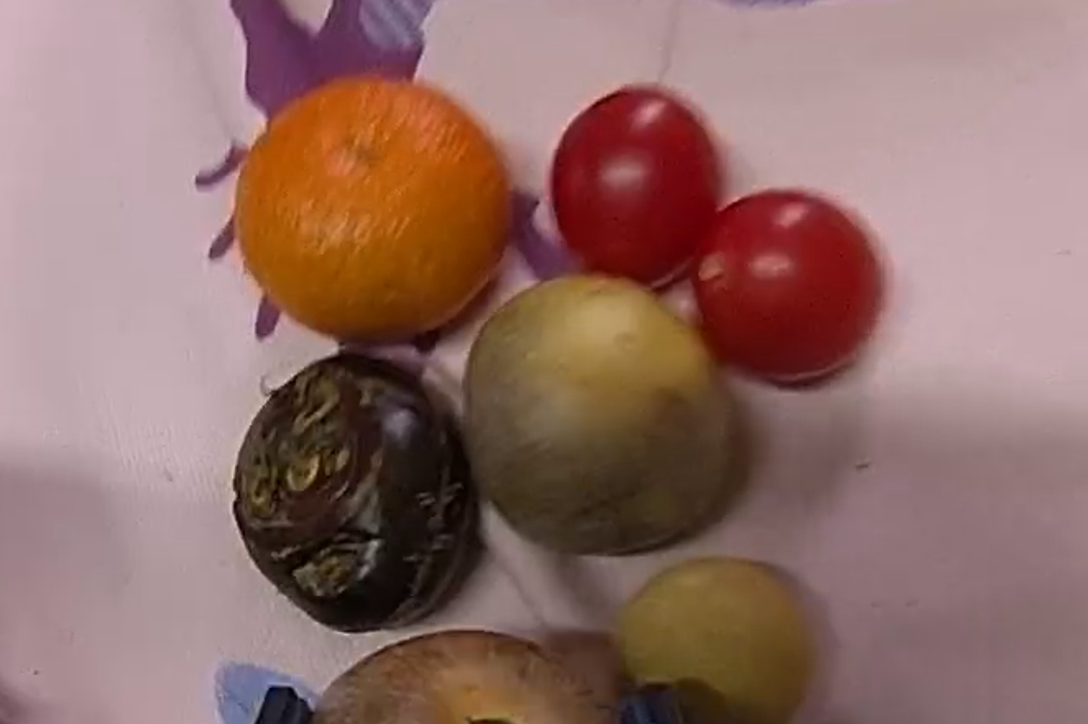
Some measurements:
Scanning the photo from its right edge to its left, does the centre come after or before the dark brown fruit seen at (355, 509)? before
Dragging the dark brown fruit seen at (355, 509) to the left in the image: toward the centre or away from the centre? away from the centre
